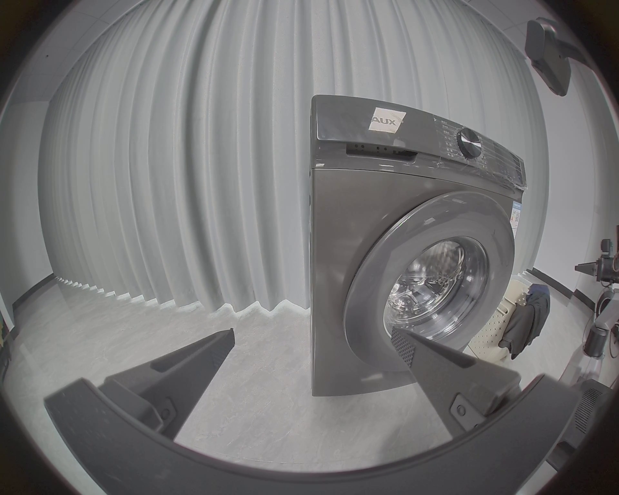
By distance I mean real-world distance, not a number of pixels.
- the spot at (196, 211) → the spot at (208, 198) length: 10.2 centimeters.
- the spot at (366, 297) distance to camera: 28.8 centimeters.
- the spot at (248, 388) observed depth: 50.9 centimeters.
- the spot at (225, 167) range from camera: 69.9 centimeters.
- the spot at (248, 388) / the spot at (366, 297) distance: 61.2 centimeters.
